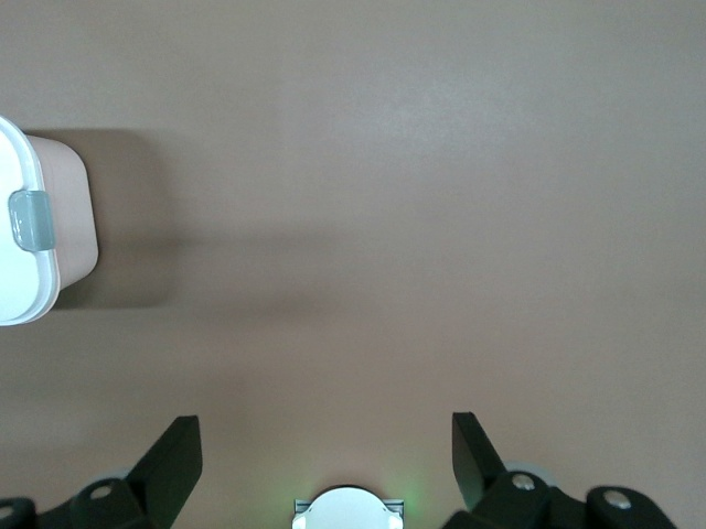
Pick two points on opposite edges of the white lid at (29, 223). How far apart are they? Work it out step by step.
Physical size ≈ 20.2 cm
Edges: (29, 144), (29, 321)
Size in the image = 321 - 144 = 177 px
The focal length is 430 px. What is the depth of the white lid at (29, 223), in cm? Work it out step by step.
Depth = focal length · physical size / size in the image = 430 · 20.2 / 177 = 49.1 cm
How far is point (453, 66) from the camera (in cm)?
56.8
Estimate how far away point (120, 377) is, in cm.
66.7
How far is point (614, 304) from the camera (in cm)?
64.6
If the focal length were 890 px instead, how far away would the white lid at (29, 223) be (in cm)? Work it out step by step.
Depth = focal length · physical size / size in the image = 890 · 20.2 / 177 = 101.6 cm
